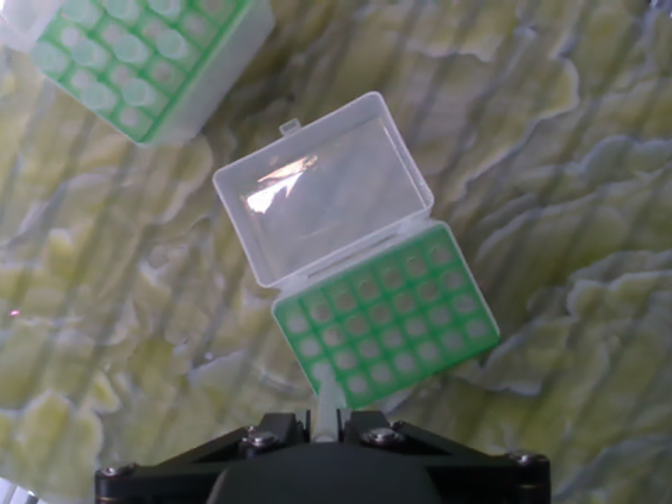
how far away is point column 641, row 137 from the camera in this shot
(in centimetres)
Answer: It's 50.9 cm away.
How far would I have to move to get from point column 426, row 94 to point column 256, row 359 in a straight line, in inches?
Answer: approx 10.3 in
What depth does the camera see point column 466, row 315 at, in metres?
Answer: It's roughly 0.395 m from the lens.
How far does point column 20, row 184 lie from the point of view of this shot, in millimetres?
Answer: Roughly 520 mm from the viewpoint.
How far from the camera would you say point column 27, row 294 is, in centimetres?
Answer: Depth: 53.7 cm.
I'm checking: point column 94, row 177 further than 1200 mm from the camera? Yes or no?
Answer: No
